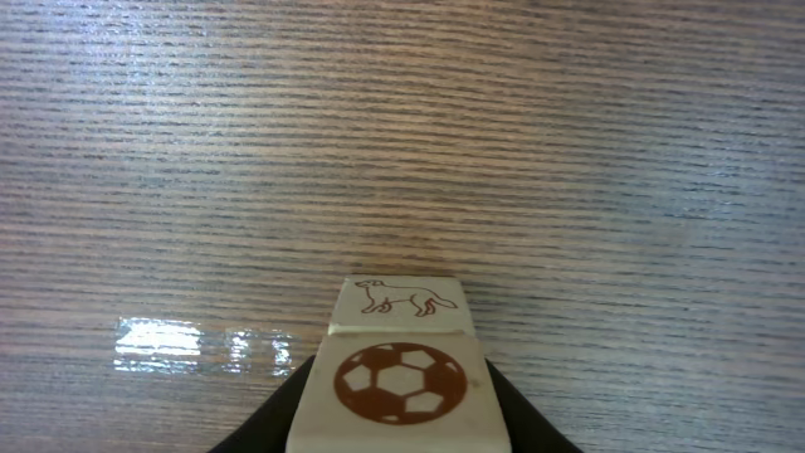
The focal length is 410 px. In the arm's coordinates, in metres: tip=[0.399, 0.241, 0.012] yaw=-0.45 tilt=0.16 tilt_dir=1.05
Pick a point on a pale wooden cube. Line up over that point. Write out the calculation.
Pale wooden cube: pixel (398, 397)
Going straight down, the gripper lands at: (397, 326)
Error right in the image ≈ 0.001 m
Error up in the image ≈ 0.012 m, after correcting for the viewing angle (in raw pixels, the point is below the landing spot)
Image right, in the arm's axes = (cos(yaw), sin(yaw)) = (cos(-0.45), sin(-0.45)) = (0.900, -0.435)
Image up, in the arm's axes = (-sin(yaw), cos(yaw)) = (0.435, 0.900)
Move = error right × image right + error up × image up = 0.001 × (0.900, -0.435) + 0.012 × (0.435, 0.900) = (0.006, 0.010) m
Goal = tip + move = (0.399, 0.241) + (0.006, 0.010) = (0.405, 0.251) m
Distance to move = √(0.006² + 0.010²) = 0.012 m
Lined up already (within 0.02 m)? 0.012 < 0.02, so yes
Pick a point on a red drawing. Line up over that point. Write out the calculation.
Red drawing: pixel (384, 295)
Going straight down, the gripper lands at: (397, 326)
Error right in the image ≈ -0.002 m
Error up in the image ≈ 0.014 m
Image right, in the arm's axes = (cos(yaw), sin(yaw)) = (cos(-0.45), sin(-0.45)) = (0.900, -0.435)
Image up, in the arm's axes = (-sin(yaw), cos(yaw)) = (0.435, 0.900)
Move = error right × image right + error up × image up = -0.002 × (0.900, -0.435) + 0.014 × (0.435, 0.900) = (0.004, 0.013) m
Goal = tip + move = (0.399, 0.241) + (0.004, 0.013) = (0.403, 0.254) m
Distance to move = √(0.004² + 0.013²) = 0.014 m
Lined up already (within 0.02 m)? 0.014 < 0.02, so yes
